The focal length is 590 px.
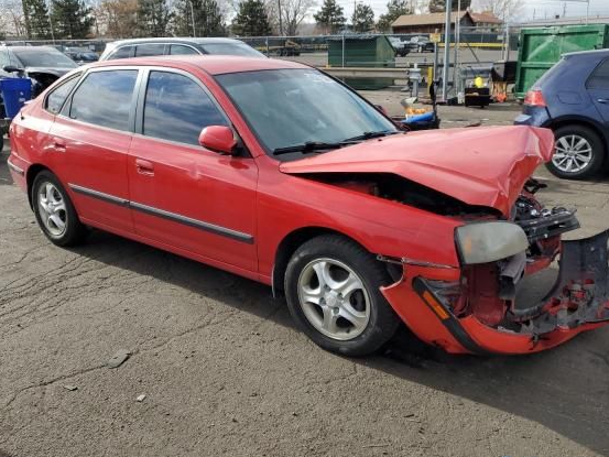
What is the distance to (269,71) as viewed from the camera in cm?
429

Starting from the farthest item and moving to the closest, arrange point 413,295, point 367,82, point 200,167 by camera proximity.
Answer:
point 367,82 > point 200,167 > point 413,295

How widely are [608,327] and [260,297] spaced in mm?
2280

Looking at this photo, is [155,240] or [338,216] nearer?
[338,216]

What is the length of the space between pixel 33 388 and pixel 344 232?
1.88 m

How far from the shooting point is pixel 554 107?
297 inches

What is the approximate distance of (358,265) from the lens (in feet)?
10.3

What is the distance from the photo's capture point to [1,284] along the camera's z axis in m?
4.48

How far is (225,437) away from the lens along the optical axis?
2753mm

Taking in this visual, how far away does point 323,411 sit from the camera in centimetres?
293

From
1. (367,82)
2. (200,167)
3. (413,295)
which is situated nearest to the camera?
(413,295)

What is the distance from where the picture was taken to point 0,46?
15321 mm

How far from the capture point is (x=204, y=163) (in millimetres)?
3799

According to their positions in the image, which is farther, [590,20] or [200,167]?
[590,20]

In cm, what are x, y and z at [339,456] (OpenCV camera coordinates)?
(16, 102, 262)

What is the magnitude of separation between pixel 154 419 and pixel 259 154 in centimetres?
163

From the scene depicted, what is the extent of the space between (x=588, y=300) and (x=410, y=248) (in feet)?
3.94

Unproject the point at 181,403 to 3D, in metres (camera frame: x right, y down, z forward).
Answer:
(-0.63, 0.90, 3.01)

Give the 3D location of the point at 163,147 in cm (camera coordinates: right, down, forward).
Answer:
(-98, -57, 407)

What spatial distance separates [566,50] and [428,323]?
12.1 m

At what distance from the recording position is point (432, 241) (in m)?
2.90

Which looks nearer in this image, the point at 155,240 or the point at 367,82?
the point at 155,240

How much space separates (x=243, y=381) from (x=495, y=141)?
2001 mm
